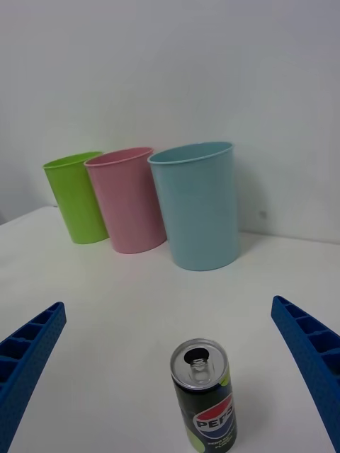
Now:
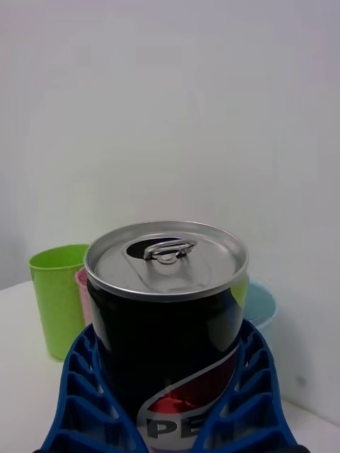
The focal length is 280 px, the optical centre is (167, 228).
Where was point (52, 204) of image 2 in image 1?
[49, 127]
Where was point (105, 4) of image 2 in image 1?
out of view
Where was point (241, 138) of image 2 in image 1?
[197, 22]
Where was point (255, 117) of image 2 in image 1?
out of view
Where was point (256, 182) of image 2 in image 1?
[213, 59]
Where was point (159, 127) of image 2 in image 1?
[130, 27]
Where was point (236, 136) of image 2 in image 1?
[193, 21]
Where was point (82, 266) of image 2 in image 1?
[87, 160]
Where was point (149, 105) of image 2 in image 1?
[119, 8]
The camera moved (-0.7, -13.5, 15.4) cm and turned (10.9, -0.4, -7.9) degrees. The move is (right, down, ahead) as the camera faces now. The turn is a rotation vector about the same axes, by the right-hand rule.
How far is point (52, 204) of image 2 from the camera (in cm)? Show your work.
Same point in image 1: (49, 127)
Lens distortion: small
With the camera's turn undone = (49, 127) rotated by (-10.9, 0.4, 7.9) degrees = (68, 170)
Shift in y = 170 - 204 = -34 px
Pixels from centre = 170 - 228 = -58 px
Depth = (focal length * move down - pixels from centre * move ahead) / shift = (280 * (-13.5) - (-58) * 15.4) / (-34) = (-3780 - (-893.2)) / (-34) = -2886.8 / (-34) = 84.9 cm
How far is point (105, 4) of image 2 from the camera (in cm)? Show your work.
Same point in image 1: out of view, so can't triangulate
Estimated depth ~ 55.1 cm
